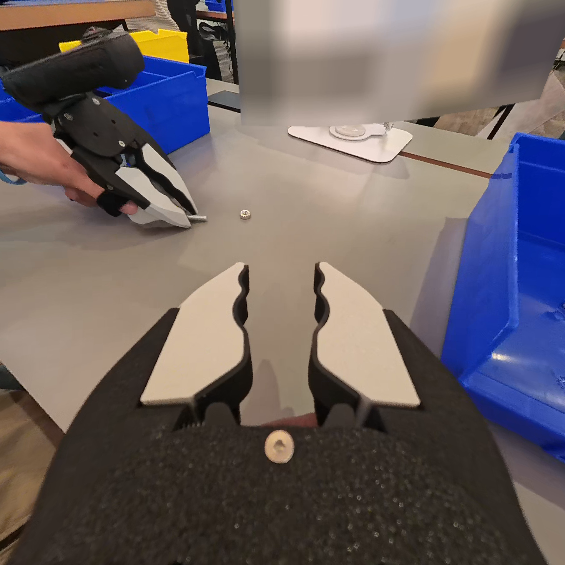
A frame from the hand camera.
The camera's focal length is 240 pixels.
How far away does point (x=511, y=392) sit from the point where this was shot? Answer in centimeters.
Depth: 14.5 centimetres.
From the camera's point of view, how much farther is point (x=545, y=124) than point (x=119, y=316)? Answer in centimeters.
Approximately 220.9 centimetres.
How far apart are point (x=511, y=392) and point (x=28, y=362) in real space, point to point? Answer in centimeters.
Roughly 36.1 centimetres.
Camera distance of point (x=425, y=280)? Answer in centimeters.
That's 26.4 centimetres.
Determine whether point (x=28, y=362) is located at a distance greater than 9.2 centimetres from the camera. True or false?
true
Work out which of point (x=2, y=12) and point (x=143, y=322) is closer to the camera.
Closer: point (x=143, y=322)
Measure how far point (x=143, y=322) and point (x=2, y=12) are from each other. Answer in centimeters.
It comes to 77.6 centimetres.
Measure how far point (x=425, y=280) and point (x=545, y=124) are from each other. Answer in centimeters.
That's roughly 372.2 centimetres.
